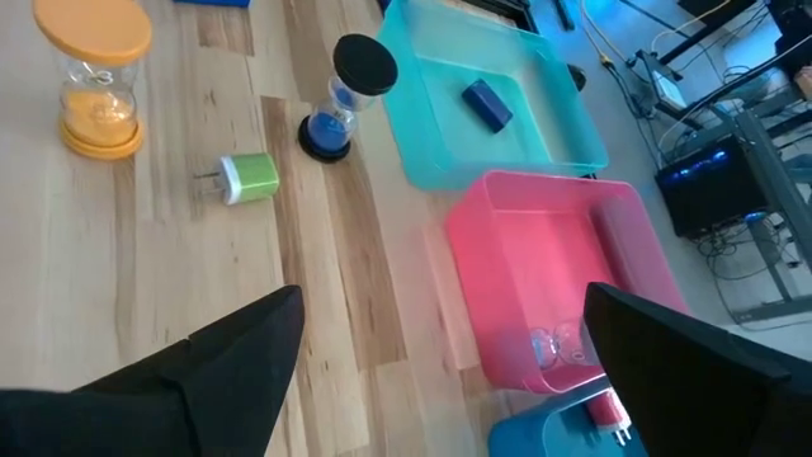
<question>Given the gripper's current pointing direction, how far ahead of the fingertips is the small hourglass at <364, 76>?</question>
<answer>It's 197 millimetres.</answer>
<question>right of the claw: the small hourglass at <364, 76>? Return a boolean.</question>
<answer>false</answer>
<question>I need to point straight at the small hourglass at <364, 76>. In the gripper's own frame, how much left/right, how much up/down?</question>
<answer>Go 45 millimetres to the left and 55 millimetres up.</answer>
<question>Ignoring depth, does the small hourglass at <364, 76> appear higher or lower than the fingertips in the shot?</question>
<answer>The small hourglass at <364, 76> is higher in the shot.</answer>
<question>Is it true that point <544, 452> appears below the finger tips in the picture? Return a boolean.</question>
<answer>True.</answer>
